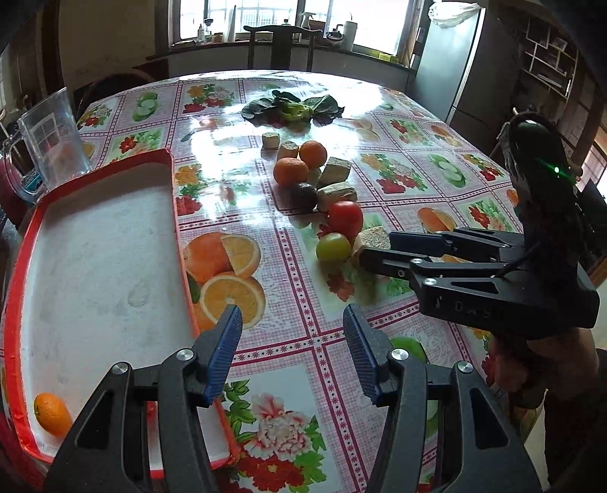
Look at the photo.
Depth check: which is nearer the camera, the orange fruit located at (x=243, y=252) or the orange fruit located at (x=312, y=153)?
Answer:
The orange fruit located at (x=243, y=252), by the look of it.
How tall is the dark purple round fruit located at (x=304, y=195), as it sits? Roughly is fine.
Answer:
Its top is 0.02 m up.
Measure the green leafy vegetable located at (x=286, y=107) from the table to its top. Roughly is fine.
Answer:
Its top is 0.04 m up.
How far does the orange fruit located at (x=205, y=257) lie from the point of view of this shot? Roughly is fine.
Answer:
Around 0.18 m.
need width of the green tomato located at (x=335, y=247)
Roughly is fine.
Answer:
I'd put it at 0.03 m.
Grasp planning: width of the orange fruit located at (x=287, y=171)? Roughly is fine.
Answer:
About 0.03 m, judging by the image.
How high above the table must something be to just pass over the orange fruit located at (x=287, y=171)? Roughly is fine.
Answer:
Its top is 0.03 m up.
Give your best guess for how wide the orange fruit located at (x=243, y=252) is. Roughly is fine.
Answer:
I'd say 0.03 m.
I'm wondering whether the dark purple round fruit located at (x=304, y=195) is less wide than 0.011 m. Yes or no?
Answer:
No
